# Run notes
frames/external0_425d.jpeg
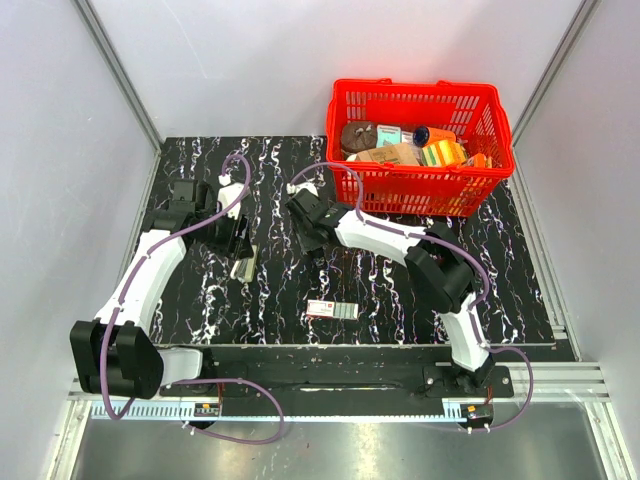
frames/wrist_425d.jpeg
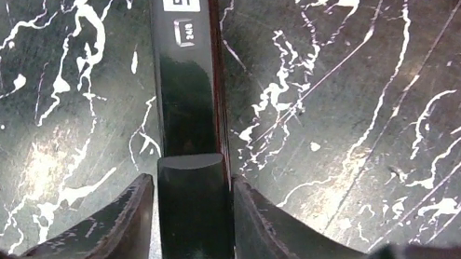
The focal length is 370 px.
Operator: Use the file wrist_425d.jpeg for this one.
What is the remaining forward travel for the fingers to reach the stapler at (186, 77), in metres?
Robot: 0.029 m
